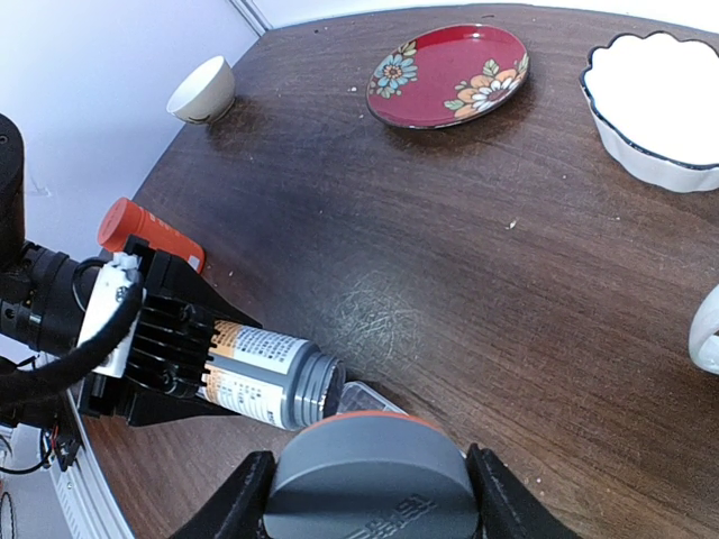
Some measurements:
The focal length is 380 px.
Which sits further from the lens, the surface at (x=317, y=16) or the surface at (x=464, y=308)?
The surface at (x=317, y=16).
